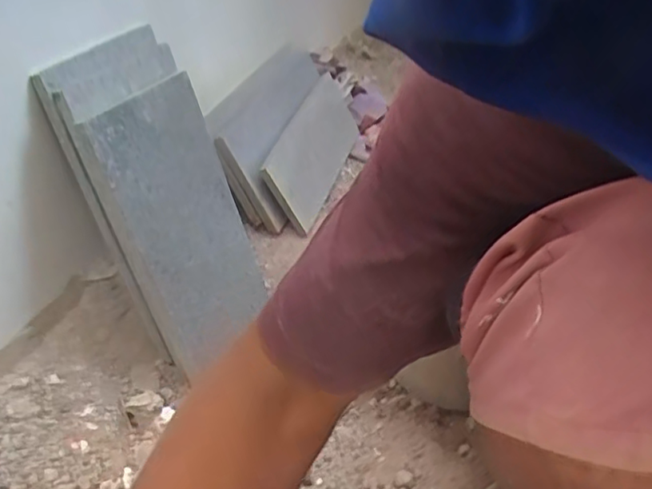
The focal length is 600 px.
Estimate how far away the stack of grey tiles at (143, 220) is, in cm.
55.7
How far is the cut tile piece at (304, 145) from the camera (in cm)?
89.7
